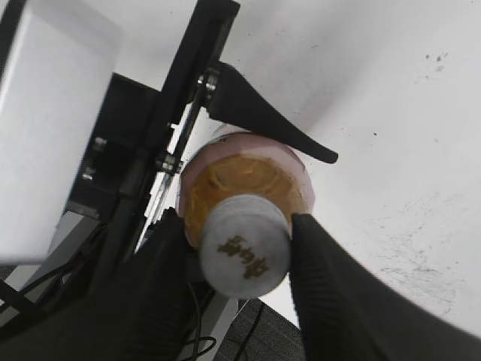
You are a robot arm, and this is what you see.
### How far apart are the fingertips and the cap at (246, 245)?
1.6 cm

